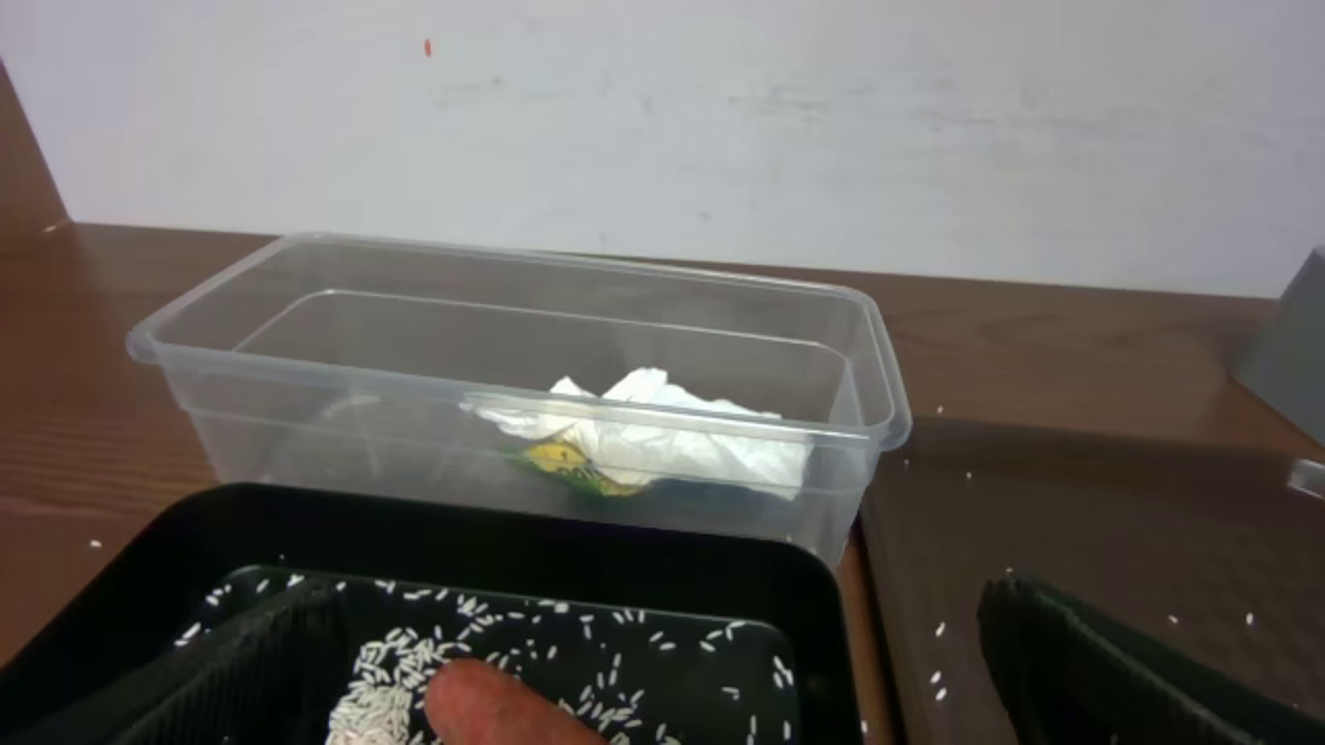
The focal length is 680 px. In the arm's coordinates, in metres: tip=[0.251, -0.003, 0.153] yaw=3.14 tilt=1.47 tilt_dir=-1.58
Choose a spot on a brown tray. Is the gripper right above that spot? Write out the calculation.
Brown tray: at (1170, 528)
Spot straight below the gripper: below the picture
Gap right in the picture ~ 0.280 m
Gap up in the picture ~ 0.191 m
Picture right, in the arm's axes = (cos(yaw), sin(yaw)) = (cos(3.14), sin(3.14)) = (-1.000, 0.002)
Picture up, in the arm's axes = (-sin(yaw), cos(yaw)) = (-0.002, -1.000)
Move = gap right * picture right + gap up * picture up = 0.280 * (-1.000, 0.002) + 0.191 * (-0.002, -1.000) = (-0.280, -0.190) m
Target = tip + move = (0.251, -0.003) + (-0.280, -0.190) = (-0.029, -0.193) m
Distance to move = sqrt((-0.280)**2 + (-0.190)**2) = 0.338 m
Lined up (within 0.02 m)? 0.338 >= 0.02, so no
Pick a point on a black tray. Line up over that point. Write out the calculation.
Black tray: at (245, 534)
Spot straight below the gripper: below the picture
Gap right in the picture ~ -0.169 m
Gap up in the picture ~ 0.145 m
Picture right, in the arm's axes = (cos(yaw), sin(yaw)) = (cos(3.14), sin(3.14)) = (-1.000, 0.002)
Picture up, in the arm's axes = (-sin(yaw), cos(yaw)) = (-0.002, -1.000)
Move = gap right * picture right + gap up * picture up = -0.169 * (-1.000, 0.002) + 0.145 * (-0.002, -1.000) = (0.169, -0.145) m
Target = tip + move = (0.251, -0.003) + (0.169, -0.145) = (0.420, -0.148) m
Distance to move = sqrt(0.169**2 + (-0.145)**2) = 0.223 m
Lined up to begin with (within 0.02 m)? 0.223 >= 0.02, so no
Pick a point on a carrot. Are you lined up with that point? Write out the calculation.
Carrot: at (485, 710)
Spot straight below the gripper: below the picture
Gap right in the picture ~ -0.046 m
Gap up in the picture ~ 0.061 m
Picture right, in the arm's axes = (cos(yaw), sin(yaw)) = (cos(3.14), sin(3.14)) = (-1.000, 0.002)
Picture up, in the arm's axes = (-sin(yaw), cos(yaw)) = (-0.002, -1.000)
Move = gap right * picture right + gap up * picture up = -0.046 * (-1.000, 0.002) + 0.061 * (-0.002, -1.000) = (0.046, -0.061) m
Target = tip + move = (0.251, -0.003) + (0.046, -0.061) = (0.297, -0.064) m
Distance to move = sqrt(0.046**2 + (-0.061)**2) = 0.076 m
Lined up (within 0.02 m)? 0.076 >= 0.02, so no
